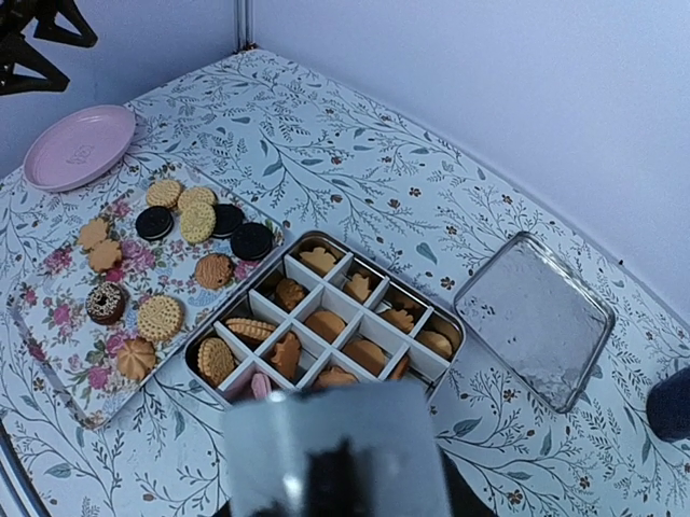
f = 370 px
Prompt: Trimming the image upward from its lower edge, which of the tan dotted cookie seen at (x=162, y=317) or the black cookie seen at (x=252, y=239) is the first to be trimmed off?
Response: the tan dotted cookie

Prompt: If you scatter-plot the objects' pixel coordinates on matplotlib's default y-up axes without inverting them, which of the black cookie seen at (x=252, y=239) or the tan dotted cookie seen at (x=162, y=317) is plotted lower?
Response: the black cookie

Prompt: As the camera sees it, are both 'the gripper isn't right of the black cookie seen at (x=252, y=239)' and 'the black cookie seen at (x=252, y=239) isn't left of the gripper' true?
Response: no

